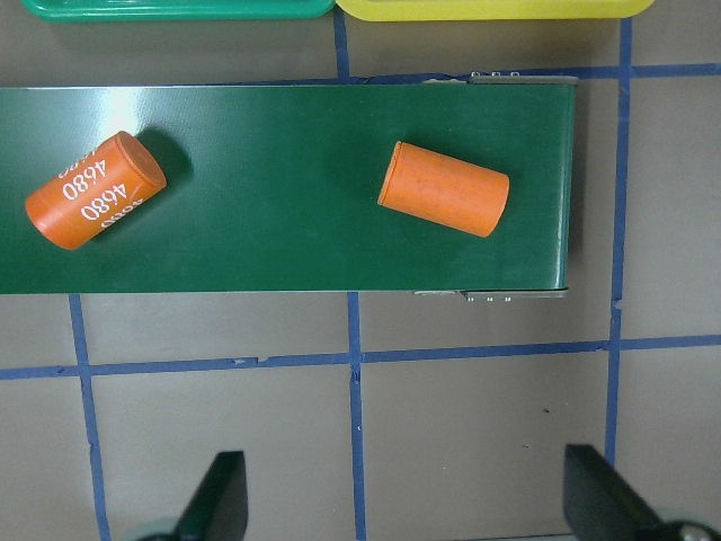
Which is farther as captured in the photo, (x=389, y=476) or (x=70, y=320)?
(x=389, y=476)

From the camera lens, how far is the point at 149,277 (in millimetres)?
394

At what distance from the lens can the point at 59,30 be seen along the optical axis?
1.402 ft

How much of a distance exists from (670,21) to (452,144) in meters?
0.230

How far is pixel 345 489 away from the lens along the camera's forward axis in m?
0.504

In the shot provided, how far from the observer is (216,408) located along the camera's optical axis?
48.7 cm

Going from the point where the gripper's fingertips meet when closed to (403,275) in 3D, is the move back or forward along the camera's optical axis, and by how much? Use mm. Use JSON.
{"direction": "forward", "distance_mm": 238}

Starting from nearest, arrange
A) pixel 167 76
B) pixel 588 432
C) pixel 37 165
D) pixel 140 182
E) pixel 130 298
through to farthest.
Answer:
pixel 140 182
pixel 37 165
pixel 167 76
pixel 130 298
pixel 588 432

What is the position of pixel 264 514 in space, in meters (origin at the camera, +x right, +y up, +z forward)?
(-0.096, -0.236, 0.507)

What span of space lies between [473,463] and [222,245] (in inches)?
12.35

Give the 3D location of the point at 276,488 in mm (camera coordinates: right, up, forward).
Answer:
(-83, -209, 502)

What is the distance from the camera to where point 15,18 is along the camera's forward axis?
1.395ft

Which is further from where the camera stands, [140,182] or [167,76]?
[167,76]

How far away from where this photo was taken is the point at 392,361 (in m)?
0.482

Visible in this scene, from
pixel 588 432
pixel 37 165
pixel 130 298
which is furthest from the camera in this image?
pixel 588 432

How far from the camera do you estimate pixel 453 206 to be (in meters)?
0.363

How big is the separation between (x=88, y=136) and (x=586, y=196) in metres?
0.405

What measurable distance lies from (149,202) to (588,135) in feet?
1.193

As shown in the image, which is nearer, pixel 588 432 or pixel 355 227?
pixel 355 227

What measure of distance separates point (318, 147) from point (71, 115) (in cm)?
17.9

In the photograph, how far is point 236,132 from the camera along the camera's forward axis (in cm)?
37.9

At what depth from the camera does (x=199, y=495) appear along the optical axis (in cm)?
12.0

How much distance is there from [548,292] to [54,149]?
38.1 cm

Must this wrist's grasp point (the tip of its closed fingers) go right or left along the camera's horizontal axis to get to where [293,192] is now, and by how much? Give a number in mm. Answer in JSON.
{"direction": "left", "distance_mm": 63}

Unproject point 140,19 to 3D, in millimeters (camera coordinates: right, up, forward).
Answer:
(-174, 196, 409)

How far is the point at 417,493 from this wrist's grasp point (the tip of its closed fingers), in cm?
38.2

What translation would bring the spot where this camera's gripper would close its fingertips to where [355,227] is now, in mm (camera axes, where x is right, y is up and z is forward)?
(-17, 90, 232)
